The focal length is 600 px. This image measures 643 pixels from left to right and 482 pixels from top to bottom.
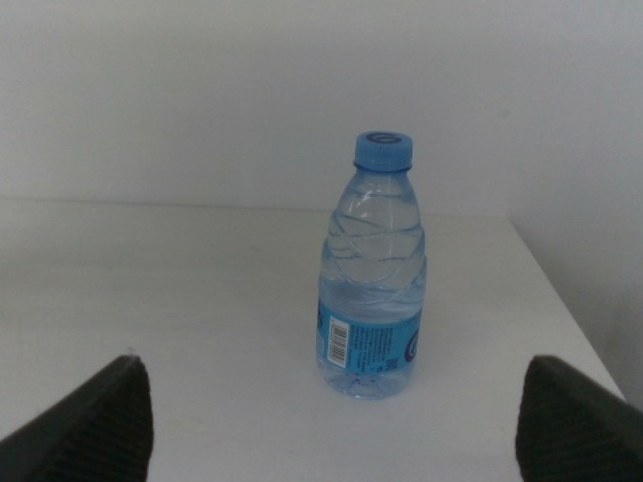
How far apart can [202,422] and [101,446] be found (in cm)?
27.6

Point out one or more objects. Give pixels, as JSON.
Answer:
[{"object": "water bottle", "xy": [374, 268]}]

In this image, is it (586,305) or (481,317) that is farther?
(586,305)

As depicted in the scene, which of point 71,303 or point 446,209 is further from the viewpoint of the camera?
point 446,209

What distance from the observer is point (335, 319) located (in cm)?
36.3

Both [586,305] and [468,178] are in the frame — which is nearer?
[468,178]

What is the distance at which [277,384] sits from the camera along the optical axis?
0.390m

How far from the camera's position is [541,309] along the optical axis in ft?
1.621

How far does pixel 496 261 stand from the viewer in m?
0.564

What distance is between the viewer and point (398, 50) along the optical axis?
22.31 inches

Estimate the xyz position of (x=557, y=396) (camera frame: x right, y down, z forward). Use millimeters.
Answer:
(40, 26, 104)

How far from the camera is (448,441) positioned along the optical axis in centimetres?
35.5

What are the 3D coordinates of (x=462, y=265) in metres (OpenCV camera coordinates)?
(0.128, 0.022, 0.555)

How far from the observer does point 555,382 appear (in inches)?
4.15

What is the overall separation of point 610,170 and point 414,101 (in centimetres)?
21.1

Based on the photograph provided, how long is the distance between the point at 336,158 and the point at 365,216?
27.9 cm

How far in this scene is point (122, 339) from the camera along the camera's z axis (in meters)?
0.425

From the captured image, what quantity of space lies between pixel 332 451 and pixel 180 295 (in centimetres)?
20.0
